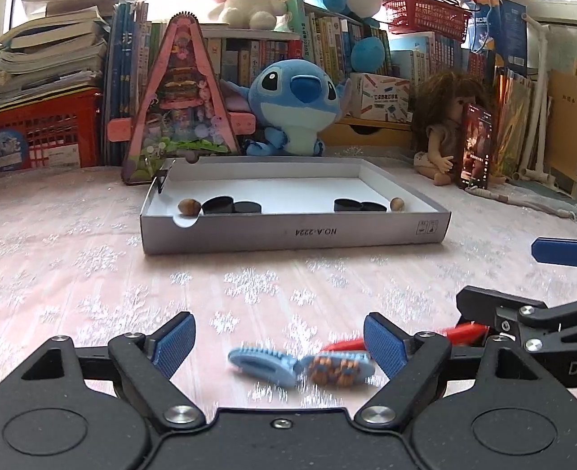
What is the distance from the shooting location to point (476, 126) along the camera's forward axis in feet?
1.801

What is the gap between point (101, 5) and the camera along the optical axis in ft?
1.390

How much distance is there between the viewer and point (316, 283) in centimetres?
25.4

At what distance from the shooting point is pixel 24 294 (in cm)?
19.5

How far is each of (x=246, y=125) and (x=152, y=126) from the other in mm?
148

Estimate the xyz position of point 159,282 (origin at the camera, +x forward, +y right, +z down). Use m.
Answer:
(0.236, -0.096, 0.036)

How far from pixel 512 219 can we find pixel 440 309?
32.5 centimetres

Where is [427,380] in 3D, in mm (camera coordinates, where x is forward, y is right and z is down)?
(72, 34, 35)

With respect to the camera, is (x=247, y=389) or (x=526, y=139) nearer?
(x=247, y=389)

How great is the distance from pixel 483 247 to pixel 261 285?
263 millimetres

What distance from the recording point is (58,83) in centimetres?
40.0

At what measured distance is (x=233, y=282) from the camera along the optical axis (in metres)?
0.247

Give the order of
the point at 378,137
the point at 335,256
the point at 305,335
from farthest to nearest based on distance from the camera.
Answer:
the point at 378,137
the point at 335,256
the point at 305,335

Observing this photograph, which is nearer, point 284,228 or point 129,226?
point 284,228

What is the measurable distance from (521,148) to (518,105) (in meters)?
0.121

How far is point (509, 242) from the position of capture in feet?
1.180

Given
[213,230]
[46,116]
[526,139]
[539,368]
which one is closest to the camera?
[539,368]

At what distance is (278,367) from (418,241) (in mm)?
225

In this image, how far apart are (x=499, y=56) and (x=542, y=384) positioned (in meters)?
0.940

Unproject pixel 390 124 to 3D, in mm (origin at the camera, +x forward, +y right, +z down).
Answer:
(660, 216, -233)

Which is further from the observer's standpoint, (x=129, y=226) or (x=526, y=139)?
(x=526, y=139)

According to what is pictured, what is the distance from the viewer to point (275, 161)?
0.489 metres

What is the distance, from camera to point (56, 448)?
4.0 centimetres
